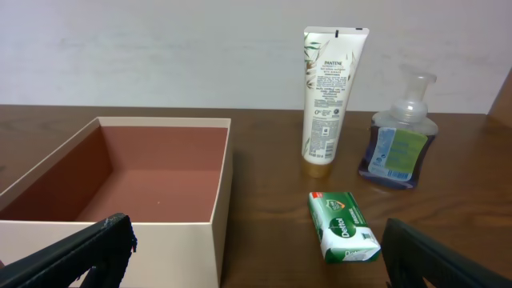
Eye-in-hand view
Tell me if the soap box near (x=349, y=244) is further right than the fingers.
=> Yes.
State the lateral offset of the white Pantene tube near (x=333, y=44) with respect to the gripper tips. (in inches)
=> Right 3.7 in.
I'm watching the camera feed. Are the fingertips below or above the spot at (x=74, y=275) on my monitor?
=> Above.
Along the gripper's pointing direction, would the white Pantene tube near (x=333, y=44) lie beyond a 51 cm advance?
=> No.
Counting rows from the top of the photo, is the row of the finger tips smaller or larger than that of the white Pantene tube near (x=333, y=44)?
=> Larger.
